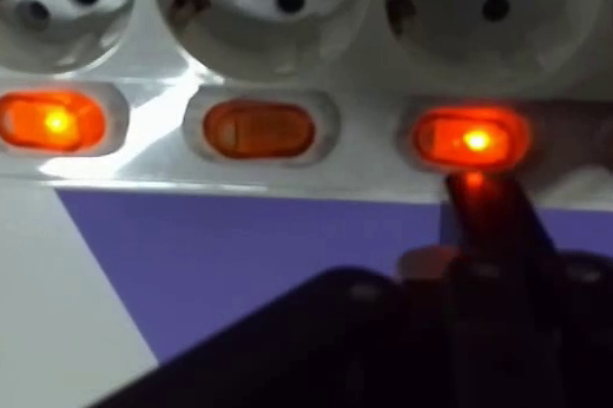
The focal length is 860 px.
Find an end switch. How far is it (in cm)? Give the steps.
Location: (50, 120)
Opposite edges: (48, 89), (48, 153)
Span in the image = 153 - 89 = 64 px
Real span ≈ 1.3 cm
Depth = focal length * real span / span in the image = 860 * 1.3 / 64 = 17.5 cm
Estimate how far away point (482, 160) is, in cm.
17.3
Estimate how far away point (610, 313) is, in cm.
11.7
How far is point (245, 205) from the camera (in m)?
0.220
